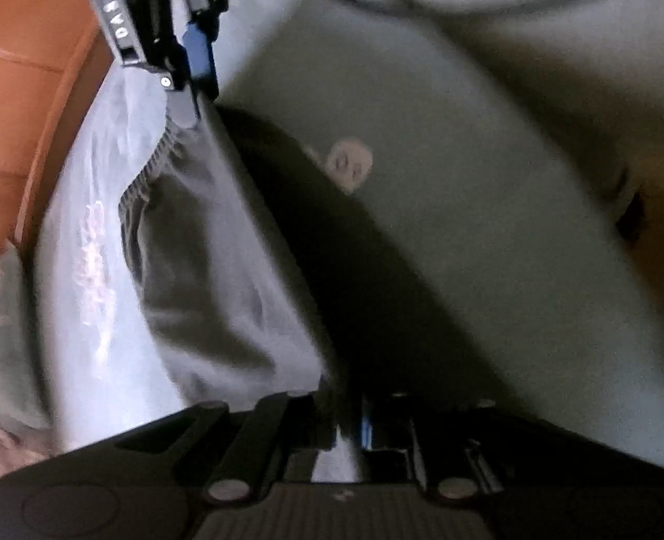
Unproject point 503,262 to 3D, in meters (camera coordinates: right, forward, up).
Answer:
(0.070, 0.148, 0.003)

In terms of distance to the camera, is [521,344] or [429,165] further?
[429,165]

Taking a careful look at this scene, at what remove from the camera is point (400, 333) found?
0.165 metres

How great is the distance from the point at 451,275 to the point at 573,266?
52mm

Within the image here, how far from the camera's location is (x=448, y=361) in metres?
0.152

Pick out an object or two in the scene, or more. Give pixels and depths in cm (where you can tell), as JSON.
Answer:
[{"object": "grey garment", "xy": [223, 297]}, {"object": "bed", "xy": [478, 223], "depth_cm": 15.6}]

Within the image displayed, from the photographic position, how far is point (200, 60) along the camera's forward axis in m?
0.194

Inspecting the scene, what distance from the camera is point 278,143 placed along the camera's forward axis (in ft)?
0.733

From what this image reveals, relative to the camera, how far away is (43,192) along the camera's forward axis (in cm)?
61.5

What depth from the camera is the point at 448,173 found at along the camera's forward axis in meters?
0.168

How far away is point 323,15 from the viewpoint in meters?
0.237

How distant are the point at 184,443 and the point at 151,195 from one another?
22.1cm

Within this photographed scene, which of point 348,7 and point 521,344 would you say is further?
point 348,7

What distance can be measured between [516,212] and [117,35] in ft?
0.623

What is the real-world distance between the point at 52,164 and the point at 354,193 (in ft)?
2.356

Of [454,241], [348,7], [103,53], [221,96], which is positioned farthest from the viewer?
[103,53]

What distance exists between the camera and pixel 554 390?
12.7 centimetres

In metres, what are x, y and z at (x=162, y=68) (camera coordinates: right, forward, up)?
(-0.083, 0.159, 0.099)
